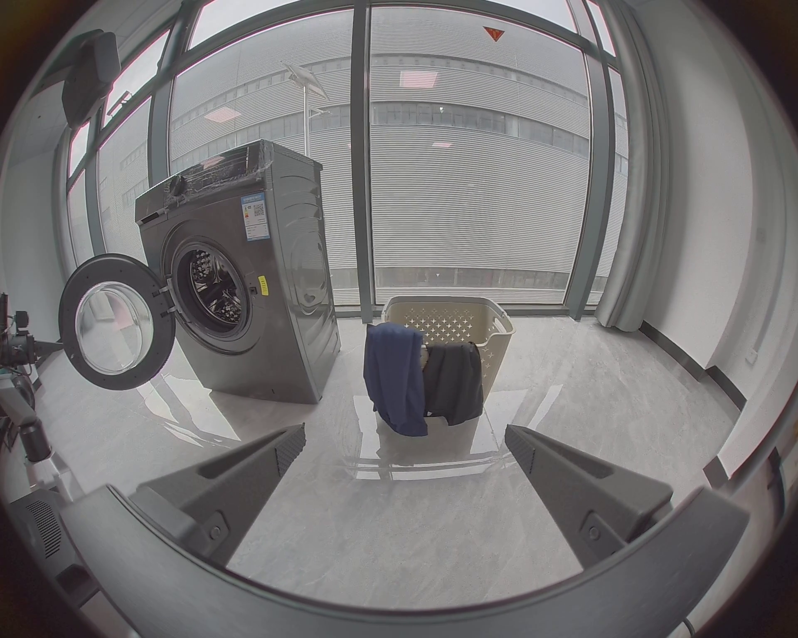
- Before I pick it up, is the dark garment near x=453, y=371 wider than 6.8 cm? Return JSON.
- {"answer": true}
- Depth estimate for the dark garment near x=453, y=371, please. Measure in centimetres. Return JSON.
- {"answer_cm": 55.8}
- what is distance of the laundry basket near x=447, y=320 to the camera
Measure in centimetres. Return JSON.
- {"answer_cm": 79.7}
